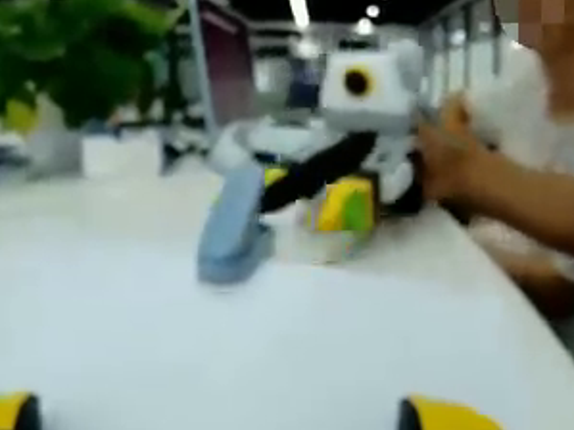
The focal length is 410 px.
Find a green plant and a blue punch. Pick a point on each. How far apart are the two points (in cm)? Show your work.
Green plant: at (83, 47), depth ≈ 44.1 cm
Blue punch: at (237, 242), depth ≈ 19.7 cm
Difference in the image plane ≈ 28.2 cm
Depth difference = 44.1 - 19.7 = 24.4 cm
Straight-line distance = √(difference in the image plane² + depth difference²) = √(28.2² + 24.4²) = 37.3 cm
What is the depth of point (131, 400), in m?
0.130
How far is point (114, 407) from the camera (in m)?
0.125
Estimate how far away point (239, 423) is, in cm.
12.1
